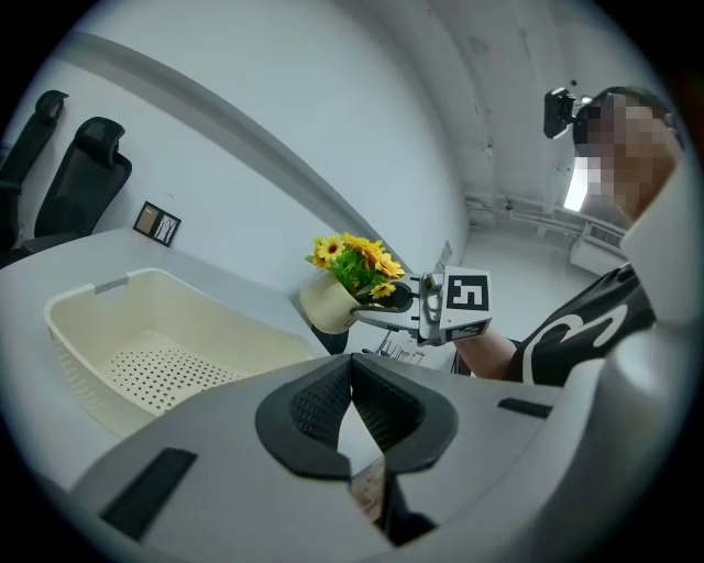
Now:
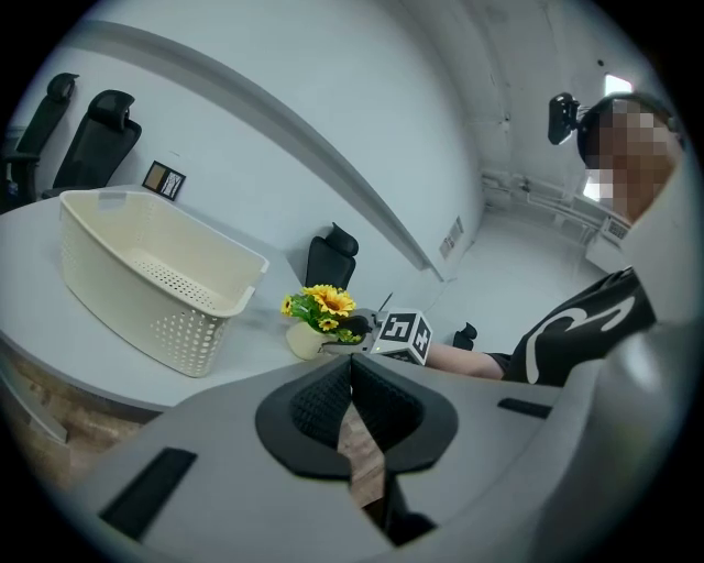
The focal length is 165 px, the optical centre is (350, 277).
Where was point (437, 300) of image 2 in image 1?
hidden
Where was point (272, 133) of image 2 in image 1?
[270, 173]
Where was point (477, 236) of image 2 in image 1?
[465, 256]
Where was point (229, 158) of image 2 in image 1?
[226, 199]
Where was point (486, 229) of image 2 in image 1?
[473, 247]
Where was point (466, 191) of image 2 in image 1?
[453, 215]
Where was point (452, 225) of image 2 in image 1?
[442, 249]
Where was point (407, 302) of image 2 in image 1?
hidden
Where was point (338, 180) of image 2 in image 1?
[336, 219]
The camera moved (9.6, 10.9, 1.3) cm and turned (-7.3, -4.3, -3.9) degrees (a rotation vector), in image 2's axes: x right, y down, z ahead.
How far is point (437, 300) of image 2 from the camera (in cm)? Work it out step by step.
Same point in image 1: hidden, so can't triangulate
Estimated depth ≈ 220.7 cm
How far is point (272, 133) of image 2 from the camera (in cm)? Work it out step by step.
Same point in image 1: (270, 173)
Lens distortion: too large to triangulate
Estimated depth ≈ 66.0 cm
